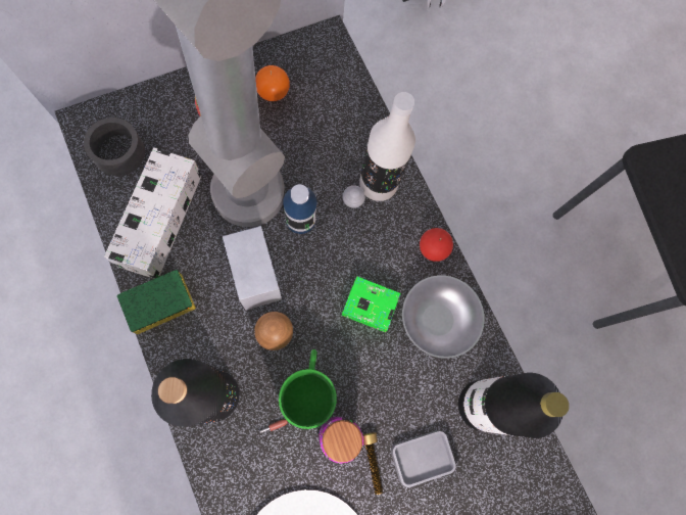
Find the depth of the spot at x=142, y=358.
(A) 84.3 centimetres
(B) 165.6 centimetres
(B)
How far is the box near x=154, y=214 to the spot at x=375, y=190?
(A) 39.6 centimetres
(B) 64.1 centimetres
(A)
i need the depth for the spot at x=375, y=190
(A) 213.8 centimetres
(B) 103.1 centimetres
(B)
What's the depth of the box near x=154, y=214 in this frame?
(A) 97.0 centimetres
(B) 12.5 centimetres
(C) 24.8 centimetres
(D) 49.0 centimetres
(A)
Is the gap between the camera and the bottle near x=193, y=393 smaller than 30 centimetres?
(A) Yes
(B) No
(B)
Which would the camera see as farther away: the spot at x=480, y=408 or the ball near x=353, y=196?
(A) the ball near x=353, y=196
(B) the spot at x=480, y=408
(A)
